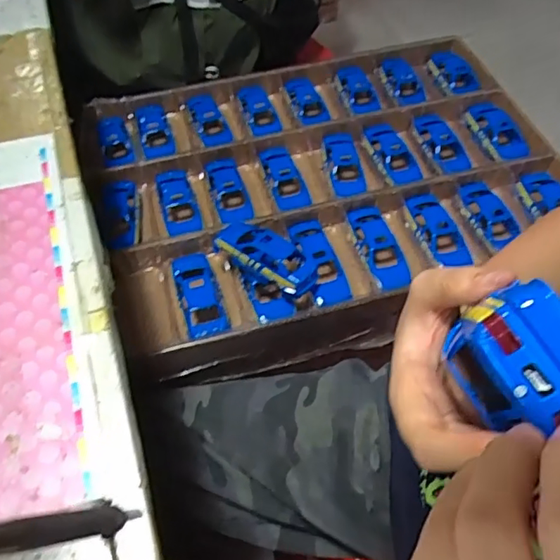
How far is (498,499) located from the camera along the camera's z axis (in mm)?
117

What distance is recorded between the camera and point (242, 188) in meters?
0.712

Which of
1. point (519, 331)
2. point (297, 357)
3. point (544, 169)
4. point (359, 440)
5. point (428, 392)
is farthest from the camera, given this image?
point (544, 169)

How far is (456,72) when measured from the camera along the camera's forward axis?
847mm

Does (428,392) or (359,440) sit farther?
(359,440)

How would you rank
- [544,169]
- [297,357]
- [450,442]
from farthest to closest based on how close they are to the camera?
[544,169] → [297,357] → [450,442]

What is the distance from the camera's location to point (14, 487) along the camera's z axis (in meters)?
0.304

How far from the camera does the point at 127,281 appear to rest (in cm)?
67.7

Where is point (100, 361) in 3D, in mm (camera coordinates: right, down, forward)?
(-120, 55, 348)

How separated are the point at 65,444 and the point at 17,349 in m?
0.079

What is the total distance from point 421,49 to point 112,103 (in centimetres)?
52.3

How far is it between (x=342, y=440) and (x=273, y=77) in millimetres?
583

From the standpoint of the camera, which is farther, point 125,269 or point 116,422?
point 125,269

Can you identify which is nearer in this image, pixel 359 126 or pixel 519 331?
pixel 519 331

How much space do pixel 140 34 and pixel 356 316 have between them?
1.916 feet

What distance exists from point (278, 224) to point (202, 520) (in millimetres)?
357

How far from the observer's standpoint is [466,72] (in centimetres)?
83.9

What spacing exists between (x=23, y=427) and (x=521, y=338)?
11.68 inches

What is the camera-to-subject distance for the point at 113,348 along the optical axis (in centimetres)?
35.7

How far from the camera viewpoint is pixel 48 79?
507 millimetres

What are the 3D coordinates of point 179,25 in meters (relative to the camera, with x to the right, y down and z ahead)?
(-0.163, -0.414, 0.850)

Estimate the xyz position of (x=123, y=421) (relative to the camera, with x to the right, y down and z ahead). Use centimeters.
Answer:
(-9.9, 9.0, 33.0)

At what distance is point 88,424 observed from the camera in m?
0.325
